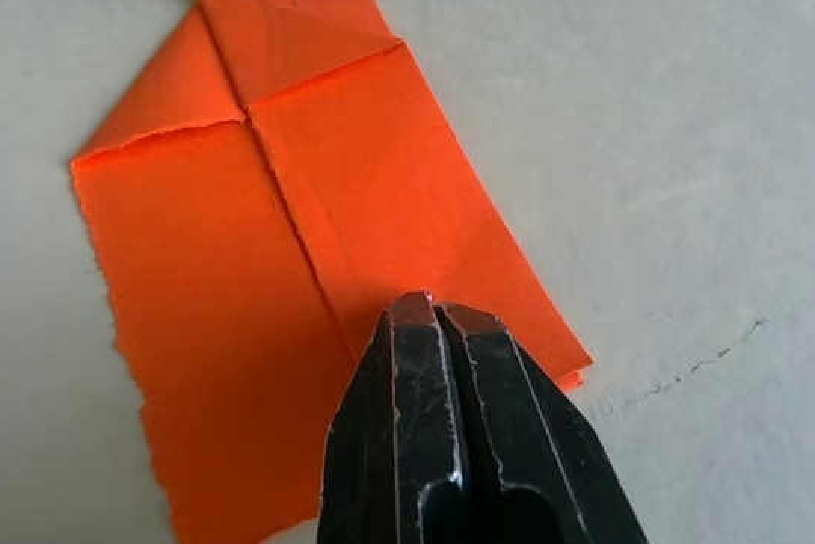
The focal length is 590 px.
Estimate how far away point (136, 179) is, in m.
0.114
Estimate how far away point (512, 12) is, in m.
0.137
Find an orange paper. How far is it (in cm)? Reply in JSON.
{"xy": [279, 182], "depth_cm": 11.5}
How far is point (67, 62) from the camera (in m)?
0.131
